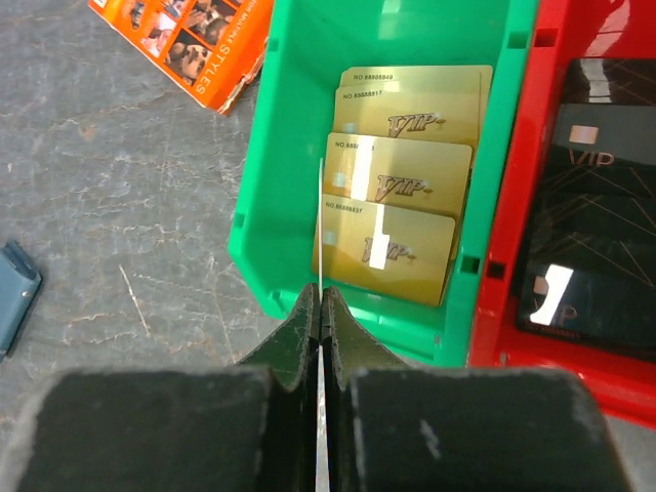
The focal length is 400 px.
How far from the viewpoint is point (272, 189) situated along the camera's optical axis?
21.2 centimetres

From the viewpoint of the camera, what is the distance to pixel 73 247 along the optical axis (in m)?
0.38

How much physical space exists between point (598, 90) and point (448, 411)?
0.753ft

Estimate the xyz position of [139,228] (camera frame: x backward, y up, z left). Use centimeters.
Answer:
(-34.2, 1.7, 15.9)

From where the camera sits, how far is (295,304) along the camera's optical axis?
12.4cm

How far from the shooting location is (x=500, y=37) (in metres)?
0.19

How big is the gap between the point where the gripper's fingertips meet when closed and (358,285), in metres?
0.11

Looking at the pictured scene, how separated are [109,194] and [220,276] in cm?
14.6

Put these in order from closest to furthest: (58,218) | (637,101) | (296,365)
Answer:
1. (296,365)
2. (637,101)
3. (58,218)

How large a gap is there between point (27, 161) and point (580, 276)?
49.8 cm

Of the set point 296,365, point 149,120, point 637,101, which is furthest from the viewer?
point 149,120

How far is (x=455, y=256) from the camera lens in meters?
0.23

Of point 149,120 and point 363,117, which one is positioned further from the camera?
point 149,120

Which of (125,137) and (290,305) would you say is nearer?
(290,305)

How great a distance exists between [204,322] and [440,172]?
0.20 m

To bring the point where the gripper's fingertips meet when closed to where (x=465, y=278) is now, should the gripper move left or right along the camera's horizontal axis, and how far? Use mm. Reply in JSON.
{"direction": "right", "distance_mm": 58}

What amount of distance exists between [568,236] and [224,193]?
0.23m

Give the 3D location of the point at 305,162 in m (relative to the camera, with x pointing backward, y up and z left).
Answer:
(-0.234, 0.049, 0.012)

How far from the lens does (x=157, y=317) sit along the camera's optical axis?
1.083 ft

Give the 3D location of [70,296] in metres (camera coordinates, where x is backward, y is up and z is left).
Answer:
(-0.376, -0.047, 0.242)

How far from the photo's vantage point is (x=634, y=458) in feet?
0.64

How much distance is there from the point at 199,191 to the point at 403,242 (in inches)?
6.74

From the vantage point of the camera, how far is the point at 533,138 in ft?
0.49

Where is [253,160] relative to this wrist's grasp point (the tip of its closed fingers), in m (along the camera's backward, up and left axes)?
(-0.052, 0.061, 0.034)

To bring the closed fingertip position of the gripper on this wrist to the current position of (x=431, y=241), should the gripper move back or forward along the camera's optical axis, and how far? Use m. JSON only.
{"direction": "forward", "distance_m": 0.080}

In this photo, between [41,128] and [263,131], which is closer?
[263,131]

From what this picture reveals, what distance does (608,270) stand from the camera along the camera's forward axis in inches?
7.59
